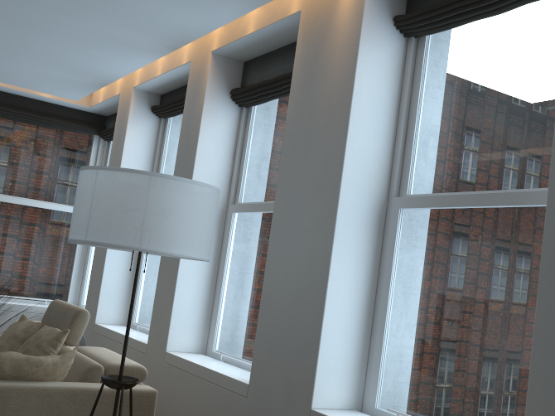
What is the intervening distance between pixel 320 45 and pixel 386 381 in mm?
1970

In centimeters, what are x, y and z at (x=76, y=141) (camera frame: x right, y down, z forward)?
(-239, -80, 902)

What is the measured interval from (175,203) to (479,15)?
1760 millimetres

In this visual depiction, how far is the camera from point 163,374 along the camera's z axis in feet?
18.1

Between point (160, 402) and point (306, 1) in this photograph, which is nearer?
point (306, 1)

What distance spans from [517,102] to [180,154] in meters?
3.21

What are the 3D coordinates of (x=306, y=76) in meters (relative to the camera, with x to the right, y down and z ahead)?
(0.17, -0.79, 4.42)

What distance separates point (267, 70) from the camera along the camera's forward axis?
553 centimetres

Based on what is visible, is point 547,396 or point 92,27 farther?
point 92,27

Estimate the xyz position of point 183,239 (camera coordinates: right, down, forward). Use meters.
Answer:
(-0.44, 0.15, 3.50)

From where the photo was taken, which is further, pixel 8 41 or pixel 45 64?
pixel 45 64

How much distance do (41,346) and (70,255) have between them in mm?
4178

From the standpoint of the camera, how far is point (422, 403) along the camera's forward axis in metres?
3.55

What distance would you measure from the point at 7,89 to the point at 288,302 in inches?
216

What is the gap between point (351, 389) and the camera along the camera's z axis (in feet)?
12.9

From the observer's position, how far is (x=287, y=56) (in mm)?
5295

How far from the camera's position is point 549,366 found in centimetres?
254

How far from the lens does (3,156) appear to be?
861 centimetres

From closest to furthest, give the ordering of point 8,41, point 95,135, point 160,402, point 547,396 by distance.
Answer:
point 547,396 < point 160,402 < point 8,41 < point 95,135

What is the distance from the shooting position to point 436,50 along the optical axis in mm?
3974

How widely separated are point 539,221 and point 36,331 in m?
3.76

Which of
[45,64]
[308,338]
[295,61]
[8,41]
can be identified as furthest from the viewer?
[45,64]

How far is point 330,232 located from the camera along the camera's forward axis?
3912mm
